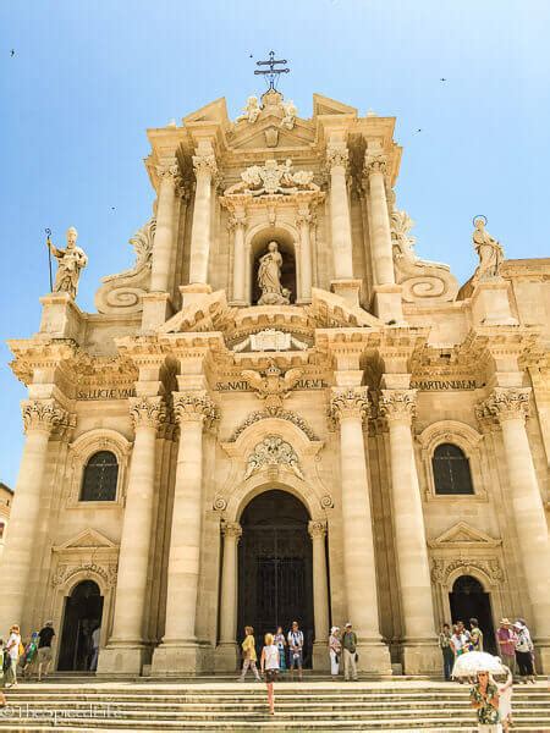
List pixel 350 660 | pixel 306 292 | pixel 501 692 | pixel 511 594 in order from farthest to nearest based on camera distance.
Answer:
pixel 306 292, pixel 511 594, pixel 350 660, pixel 501 692

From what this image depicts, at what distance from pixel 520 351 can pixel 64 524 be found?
15.4m

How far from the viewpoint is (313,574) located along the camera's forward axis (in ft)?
63.9

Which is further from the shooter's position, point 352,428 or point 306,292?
point 306,292

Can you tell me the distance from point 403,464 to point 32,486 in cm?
1125

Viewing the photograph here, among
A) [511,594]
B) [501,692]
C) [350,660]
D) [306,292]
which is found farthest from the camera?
[306,292]

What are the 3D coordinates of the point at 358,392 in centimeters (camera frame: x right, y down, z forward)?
(254, 80, 1945)

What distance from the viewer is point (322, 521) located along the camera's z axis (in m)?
19.6

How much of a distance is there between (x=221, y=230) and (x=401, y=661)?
1641 cm

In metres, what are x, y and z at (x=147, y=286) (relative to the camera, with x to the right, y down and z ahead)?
(-4.85, -3.04, 24.33)

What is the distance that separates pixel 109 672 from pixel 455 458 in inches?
476

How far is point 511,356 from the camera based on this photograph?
65.8ft

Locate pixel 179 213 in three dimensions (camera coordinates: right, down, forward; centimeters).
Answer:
(-379, -605, 2527)

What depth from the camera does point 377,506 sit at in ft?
65.4

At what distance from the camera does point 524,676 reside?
15047mm

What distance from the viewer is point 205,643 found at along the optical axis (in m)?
18.1

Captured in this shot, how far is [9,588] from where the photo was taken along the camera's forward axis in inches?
726

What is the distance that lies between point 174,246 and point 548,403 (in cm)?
1451

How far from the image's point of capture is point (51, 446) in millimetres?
21125

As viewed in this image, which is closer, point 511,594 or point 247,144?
point 511,594

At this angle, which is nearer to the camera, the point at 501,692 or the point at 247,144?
the point at 501,692

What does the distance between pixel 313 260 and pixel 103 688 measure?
15760 mm

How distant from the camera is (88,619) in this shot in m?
20.3
